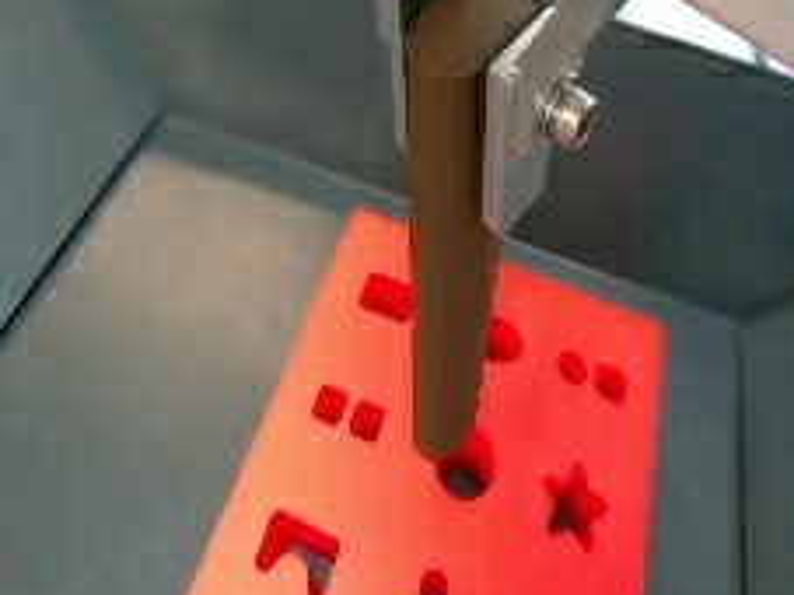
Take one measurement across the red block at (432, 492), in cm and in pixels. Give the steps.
Real size ≈ 22.7 cm
Edge pixels: (261, 428), (641, 570)
Size in pixels = √((641 − 261)² + (570 − 428)²) = 406 px
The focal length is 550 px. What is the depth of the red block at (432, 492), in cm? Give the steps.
Depth = focal length × real size ÷ size in pixels = 550 × 22.7 ÷ 406 = 30.8 cm
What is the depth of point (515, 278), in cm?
38.7
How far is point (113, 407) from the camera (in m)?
0.380
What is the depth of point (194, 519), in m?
0.349
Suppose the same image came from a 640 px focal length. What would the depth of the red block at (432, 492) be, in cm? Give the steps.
Depth = focal length × real size ÷ size in pixels = 640 × 22.7 ÷ 406 = 35.8 cm
